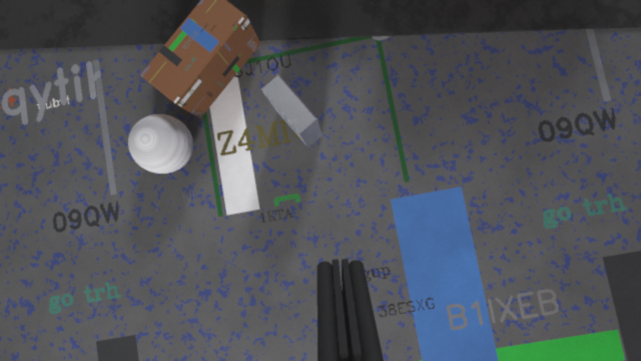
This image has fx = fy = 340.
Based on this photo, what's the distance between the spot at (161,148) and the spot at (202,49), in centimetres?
~6.7 centimetres
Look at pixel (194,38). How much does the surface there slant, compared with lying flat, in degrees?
~0°
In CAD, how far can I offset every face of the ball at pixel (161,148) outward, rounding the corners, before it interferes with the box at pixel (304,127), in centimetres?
~5.9 centimetres
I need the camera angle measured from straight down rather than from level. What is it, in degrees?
~5°
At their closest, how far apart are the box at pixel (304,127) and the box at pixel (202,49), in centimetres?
~4.0 centimetres
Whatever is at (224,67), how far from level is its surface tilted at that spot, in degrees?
~90°
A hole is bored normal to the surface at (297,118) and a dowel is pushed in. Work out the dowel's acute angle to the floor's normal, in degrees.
~0°
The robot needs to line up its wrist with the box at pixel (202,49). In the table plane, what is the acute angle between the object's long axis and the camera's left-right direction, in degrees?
~51°
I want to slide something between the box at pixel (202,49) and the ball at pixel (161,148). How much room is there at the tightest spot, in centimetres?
~0.9 centimetres
